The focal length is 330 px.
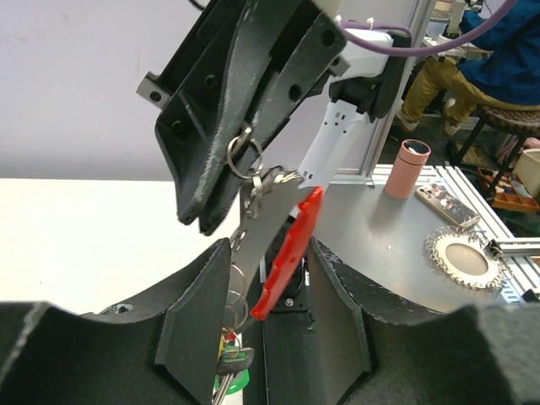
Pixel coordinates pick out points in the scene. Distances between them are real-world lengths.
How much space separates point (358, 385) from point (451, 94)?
2.72 metres

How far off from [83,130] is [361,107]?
603 mm

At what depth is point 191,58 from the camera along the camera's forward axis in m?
0.18

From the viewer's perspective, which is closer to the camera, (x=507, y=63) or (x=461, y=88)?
(x=507, y=63)

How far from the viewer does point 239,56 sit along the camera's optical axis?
0.15 metres

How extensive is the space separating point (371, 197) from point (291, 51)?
68.5 cm

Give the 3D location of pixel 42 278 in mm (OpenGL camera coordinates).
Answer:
(-394, -123, -564)

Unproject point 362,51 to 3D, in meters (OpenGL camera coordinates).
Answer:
(0.109, 0.188, -0.394)

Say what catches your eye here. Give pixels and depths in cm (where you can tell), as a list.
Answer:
- flat silver blade (266, 219): 15.5 cm
- pink tumbler (412, 167): 75.0 cm
- keyring (243, 153)
- phone (447, 202): 79.9 cm
- round chain-edged disc (462, 257)

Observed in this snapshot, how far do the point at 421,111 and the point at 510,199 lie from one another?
2.589 feet

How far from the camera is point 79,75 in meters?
0.66

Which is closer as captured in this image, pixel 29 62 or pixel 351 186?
pixel 29 62

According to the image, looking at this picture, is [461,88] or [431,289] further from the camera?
[461,88]

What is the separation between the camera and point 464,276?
64.9 cm

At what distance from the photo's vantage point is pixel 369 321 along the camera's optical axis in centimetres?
6.1

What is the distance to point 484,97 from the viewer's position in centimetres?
161.2

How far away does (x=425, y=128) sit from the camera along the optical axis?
2615 millimetres

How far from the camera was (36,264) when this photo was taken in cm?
58.3
